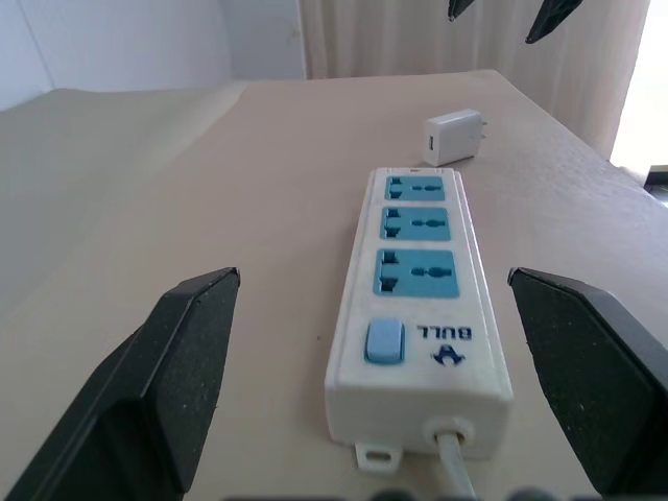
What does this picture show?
A white power strip with blue sockets lies on a pale table between two black gripper fingers, with a small white plug adapter behind it.
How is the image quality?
Slightly soft and grainy, with a bright right edge.
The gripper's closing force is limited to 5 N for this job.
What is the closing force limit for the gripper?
The closing force limit is 5 N.
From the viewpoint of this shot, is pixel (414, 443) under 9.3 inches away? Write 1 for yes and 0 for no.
1
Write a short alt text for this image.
Robot gripper positioned around a power strip on a table.
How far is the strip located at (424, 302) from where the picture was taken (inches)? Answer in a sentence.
I'd estimate 5.8 inches.
